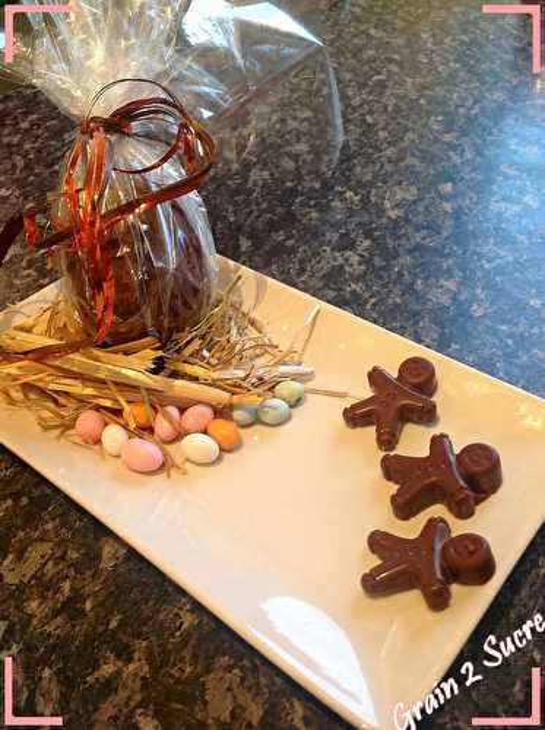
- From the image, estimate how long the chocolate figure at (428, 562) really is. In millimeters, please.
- Around 55 mm, longest side.
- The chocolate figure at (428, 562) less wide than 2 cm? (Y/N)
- N.
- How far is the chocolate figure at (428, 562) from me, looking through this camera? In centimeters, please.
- Somewhere near 49 cm.
